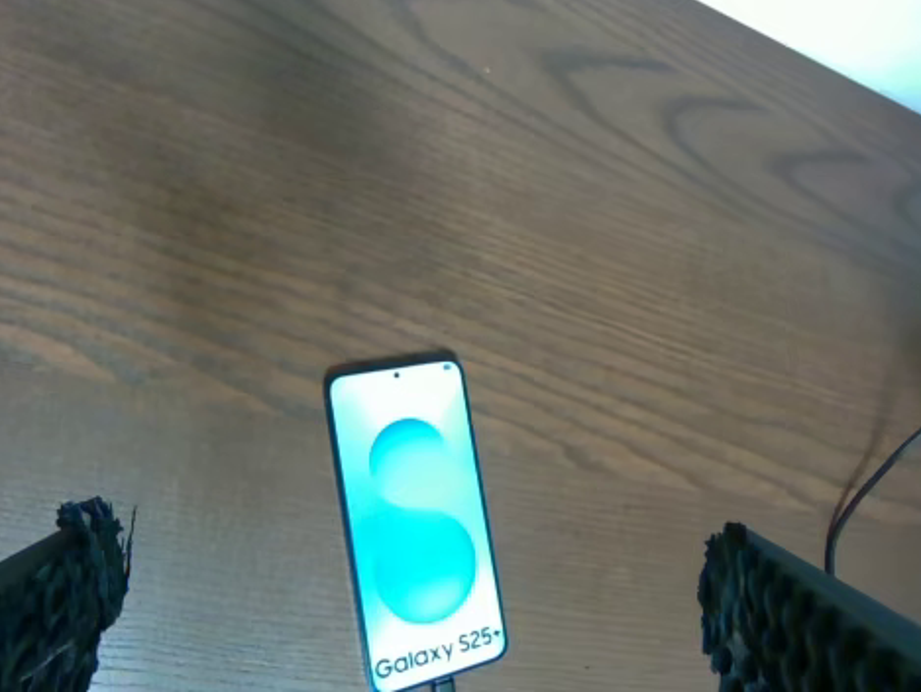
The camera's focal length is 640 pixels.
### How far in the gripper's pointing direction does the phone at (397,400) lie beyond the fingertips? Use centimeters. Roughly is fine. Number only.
21

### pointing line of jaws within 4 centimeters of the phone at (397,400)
no

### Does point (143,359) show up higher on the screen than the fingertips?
yes

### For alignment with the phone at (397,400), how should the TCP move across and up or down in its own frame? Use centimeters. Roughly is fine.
left by 1 / down by 10

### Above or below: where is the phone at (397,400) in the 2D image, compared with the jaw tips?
above

